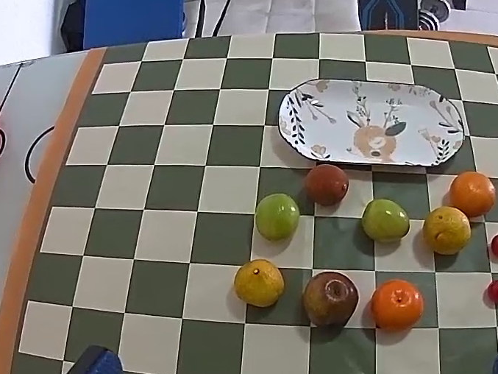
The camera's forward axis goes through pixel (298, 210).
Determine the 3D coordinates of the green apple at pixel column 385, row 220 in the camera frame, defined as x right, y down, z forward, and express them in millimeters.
(99, 4, 555)
